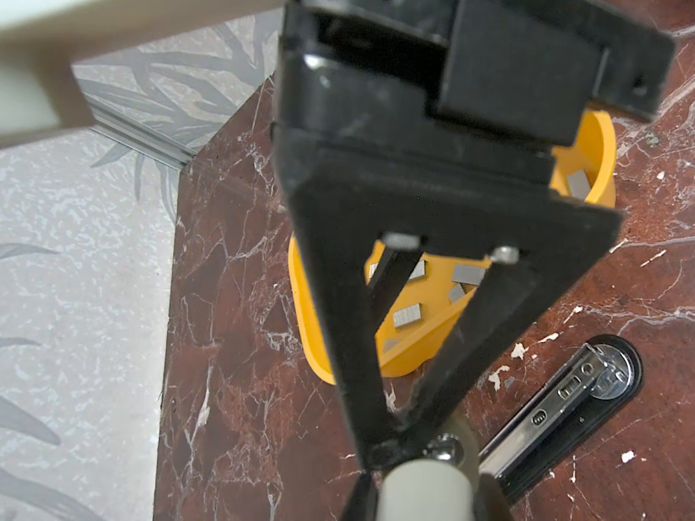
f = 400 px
Input: Tell me the distance between the camera and the surface at x=369, y=486. (in centimetres)
Output: 8.7
Input: How distant is the surface at x=682, y=112 from the surface at x=115, y=294? (in centimetres)
Output: 71.1
Input: Work out how far the surface at x=115, y=294 is from the camera's viewpoint. (in centimetres)
Output: 66.2
Input: Compared to the surface at x=501, y=96, how much farther from the lens is the surface at x=682, y=112? (in centimetres)
Output: 15.5
Input: Tell me the distance between the surface at x=222, y=484 and the surface at x=369, y=486. (in centimetres)
Output: 41.2
Input: I'm checking: the surface at x=222, y=484 further than 30 cm from the camera? Yes or no?
Output: yes
Input: Say the depth of the surface at x=267, y=210. (in centimetres)
Output: 53.8
Input: The surface at x=61, y=322 — depth? (in centimetres)
Output: 60.2
